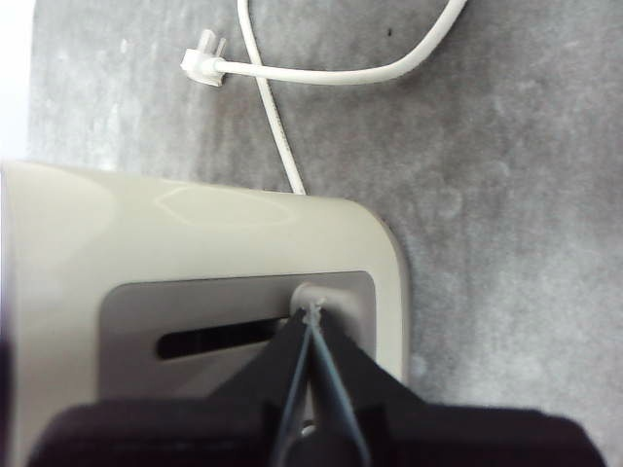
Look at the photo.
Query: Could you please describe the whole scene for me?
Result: A cream-coloured appliance with a grey panel and a dark slot sits on a mottled grey surface. The dark jaws of a gripper reach in from the bottom, with their tips in front of a pale knob on the panel. A white cord and a plug lie on the surface behind the appliance.
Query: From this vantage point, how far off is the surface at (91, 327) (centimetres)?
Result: 10.7 centimeters
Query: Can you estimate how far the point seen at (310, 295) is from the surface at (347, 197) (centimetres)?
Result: 11.4 centimeters
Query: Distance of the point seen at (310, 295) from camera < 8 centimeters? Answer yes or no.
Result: no
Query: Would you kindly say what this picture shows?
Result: It shows a gripper in front of a pale knob on a cream and grey appliance, with a white cord and plug lying on the grey surface behind it.
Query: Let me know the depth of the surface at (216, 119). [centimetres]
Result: 36.3 centimeters
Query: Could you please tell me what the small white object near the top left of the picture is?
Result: An electrical plug
